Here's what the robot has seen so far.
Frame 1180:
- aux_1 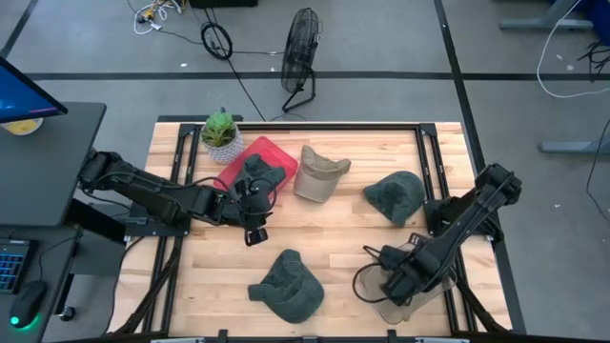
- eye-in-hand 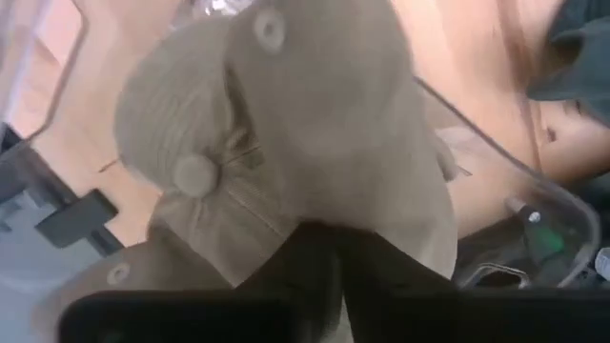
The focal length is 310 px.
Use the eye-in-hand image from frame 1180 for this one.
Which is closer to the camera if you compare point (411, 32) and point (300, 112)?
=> point (300, 112)
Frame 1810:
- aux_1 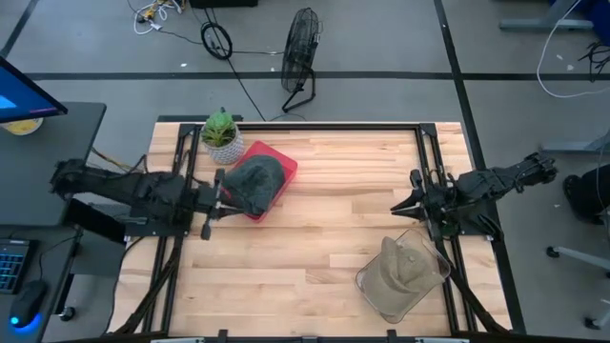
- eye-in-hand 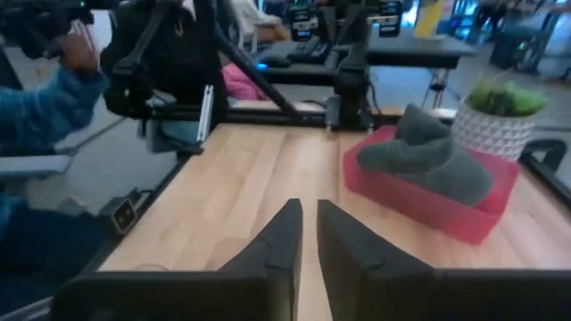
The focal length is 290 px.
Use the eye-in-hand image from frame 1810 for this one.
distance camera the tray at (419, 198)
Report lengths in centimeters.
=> 45.2
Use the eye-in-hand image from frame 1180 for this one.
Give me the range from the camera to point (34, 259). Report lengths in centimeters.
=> 24.5
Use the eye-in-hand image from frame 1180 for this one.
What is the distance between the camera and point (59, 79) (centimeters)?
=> 19.5
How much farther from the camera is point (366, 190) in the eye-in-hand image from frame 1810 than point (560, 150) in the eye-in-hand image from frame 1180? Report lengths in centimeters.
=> 27.3
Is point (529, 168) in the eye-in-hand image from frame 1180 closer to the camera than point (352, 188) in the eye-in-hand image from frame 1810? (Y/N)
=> Y
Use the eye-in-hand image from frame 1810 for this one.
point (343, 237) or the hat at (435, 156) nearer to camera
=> point (343, 237)
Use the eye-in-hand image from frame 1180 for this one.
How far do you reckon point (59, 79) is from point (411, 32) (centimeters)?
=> 22.9
